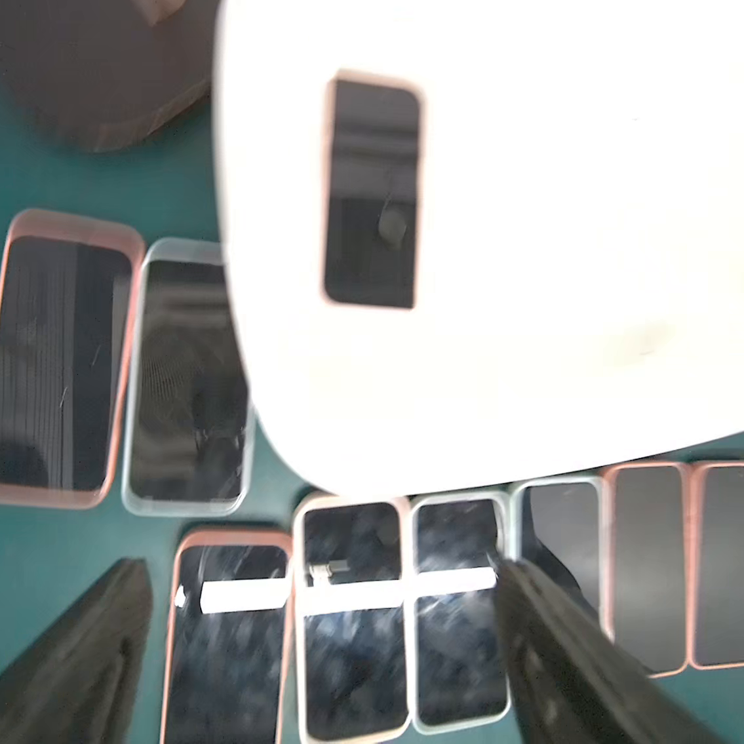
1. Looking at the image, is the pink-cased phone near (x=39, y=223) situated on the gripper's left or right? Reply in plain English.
To grasp the pink-cased phone near (x=39, y=223), the jaws have to slide left.
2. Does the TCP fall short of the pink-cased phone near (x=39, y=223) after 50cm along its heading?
Nope
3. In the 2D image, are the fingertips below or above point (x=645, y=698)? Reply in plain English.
The fingertips appear above point (x=645, y=698) in the 2D image.
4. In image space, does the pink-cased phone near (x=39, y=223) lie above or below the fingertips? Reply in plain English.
In the image, the pink-cased phone near (x=39, y=223) is above the fingertips.
